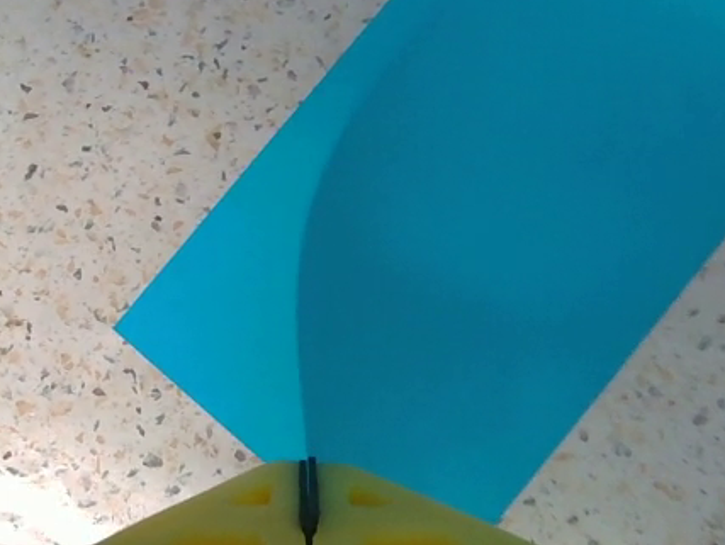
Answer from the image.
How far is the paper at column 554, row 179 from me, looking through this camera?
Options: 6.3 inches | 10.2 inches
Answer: 6.3 inches
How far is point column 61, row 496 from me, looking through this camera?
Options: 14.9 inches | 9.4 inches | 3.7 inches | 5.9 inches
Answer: 5.9 inches
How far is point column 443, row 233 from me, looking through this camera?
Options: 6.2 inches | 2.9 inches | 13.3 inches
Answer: 6.2 inches
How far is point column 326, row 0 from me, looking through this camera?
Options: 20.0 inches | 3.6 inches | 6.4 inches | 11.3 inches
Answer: 6.4 inches
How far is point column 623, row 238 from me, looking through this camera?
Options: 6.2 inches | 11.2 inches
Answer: 6.2 inches
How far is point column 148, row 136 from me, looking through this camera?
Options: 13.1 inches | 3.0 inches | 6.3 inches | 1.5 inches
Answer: 6.3 inches
